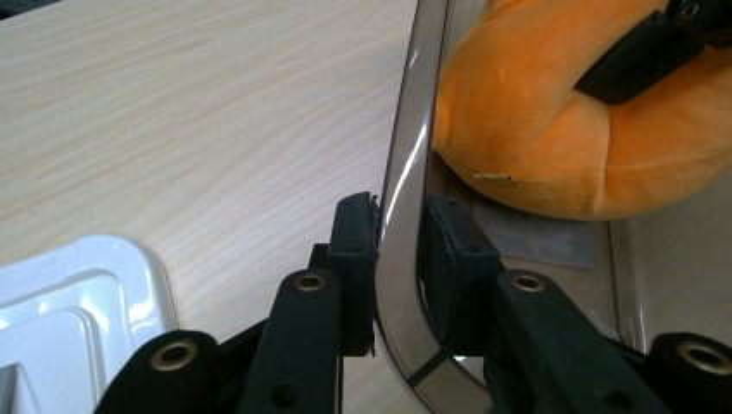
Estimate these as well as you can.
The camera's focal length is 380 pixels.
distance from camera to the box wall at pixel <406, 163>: 9 cm
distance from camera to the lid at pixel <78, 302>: 20 cm
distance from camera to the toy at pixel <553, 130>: 16 cm
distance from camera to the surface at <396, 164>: 9 cm
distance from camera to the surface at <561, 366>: 5 cm
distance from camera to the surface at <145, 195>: 24 cm
